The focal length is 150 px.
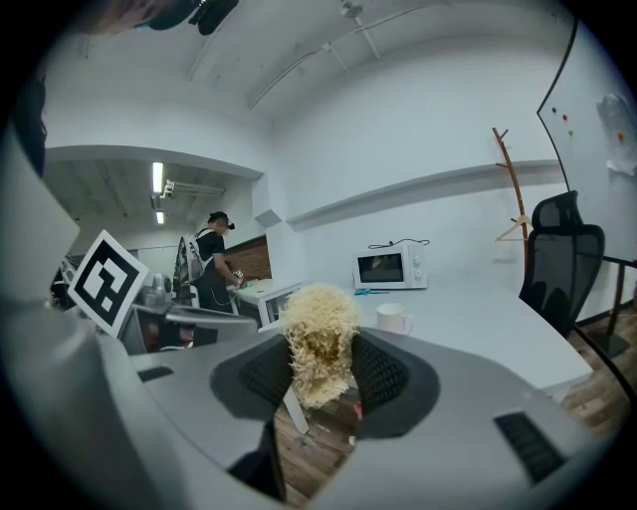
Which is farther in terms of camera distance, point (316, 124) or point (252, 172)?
point (252, 172)

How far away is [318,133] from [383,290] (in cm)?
166.2

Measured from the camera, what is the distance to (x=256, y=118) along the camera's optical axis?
1.606m

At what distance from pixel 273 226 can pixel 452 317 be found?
6.235 ft

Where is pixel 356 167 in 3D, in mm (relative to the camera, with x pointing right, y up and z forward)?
(299, 734, 1200)

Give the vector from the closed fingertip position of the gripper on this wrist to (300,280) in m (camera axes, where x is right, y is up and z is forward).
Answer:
(-0.249, -0.274, 1.560)

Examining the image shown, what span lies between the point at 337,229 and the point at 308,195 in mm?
483

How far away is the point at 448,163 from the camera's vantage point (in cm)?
78.6

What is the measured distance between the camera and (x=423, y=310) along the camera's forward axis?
50.6cm

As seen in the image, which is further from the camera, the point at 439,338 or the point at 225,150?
the point at 225,150

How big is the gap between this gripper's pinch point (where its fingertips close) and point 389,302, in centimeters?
66.6

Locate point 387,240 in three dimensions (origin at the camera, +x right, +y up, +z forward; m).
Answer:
(0.564, 0.096, 1.241)

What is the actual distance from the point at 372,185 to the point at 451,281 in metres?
0.902

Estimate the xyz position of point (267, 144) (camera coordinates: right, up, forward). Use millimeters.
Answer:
(-763, 1467, 1740)

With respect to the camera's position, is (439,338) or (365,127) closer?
(439,338)

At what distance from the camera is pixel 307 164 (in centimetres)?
150.8

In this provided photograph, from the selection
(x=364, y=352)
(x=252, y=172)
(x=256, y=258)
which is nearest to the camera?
(x=364, y=352)

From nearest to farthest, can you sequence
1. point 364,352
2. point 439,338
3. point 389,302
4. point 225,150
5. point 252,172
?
1. point 364,352
2. point 439,338
3. point 389,302
4. point 225,150
5. point 252,172

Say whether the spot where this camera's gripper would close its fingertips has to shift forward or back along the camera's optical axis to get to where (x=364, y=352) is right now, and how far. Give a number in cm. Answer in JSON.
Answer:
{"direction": "back", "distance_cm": 2.2}

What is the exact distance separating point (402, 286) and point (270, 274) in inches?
79.09

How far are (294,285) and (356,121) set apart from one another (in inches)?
68.57

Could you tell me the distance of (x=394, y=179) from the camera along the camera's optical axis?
1.033 m

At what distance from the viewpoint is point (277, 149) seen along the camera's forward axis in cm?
178.0

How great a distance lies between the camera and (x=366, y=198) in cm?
131.7

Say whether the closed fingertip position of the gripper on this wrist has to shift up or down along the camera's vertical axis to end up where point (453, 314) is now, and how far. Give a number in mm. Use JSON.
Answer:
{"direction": "down", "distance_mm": 170}

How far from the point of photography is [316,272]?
173.3 cm

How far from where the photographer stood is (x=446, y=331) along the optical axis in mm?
339
